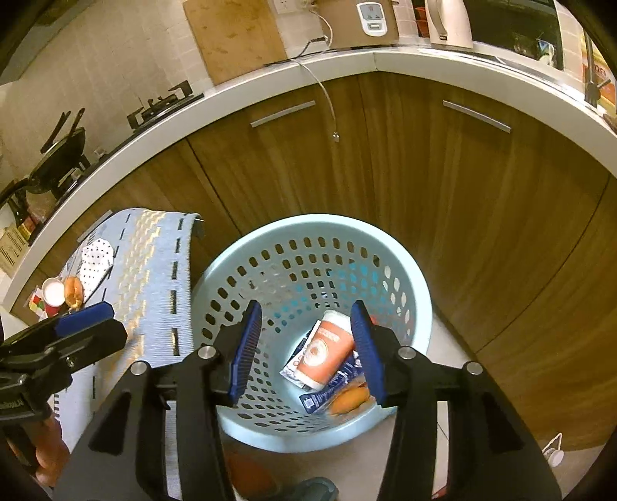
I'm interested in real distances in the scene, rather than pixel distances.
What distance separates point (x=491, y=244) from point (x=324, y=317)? ~374mm
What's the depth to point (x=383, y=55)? ~356mm
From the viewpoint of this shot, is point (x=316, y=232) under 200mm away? nope
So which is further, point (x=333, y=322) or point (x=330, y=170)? point (x=330, y=170)
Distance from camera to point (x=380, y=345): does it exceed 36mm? yep
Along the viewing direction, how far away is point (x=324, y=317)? ~358mm
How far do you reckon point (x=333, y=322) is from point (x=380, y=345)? ~271mm
